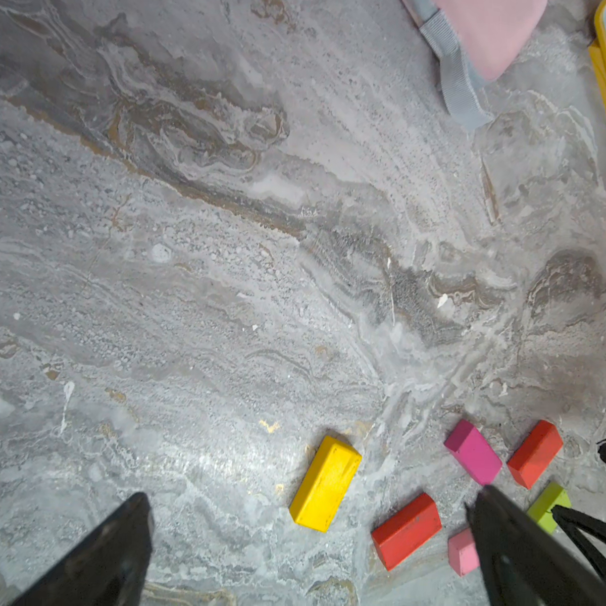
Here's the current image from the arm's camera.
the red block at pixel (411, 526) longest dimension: 2.4 in.
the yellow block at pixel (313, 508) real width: 1.3 in.
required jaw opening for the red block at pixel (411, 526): 1.3 in.
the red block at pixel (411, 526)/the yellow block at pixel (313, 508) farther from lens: The red block.
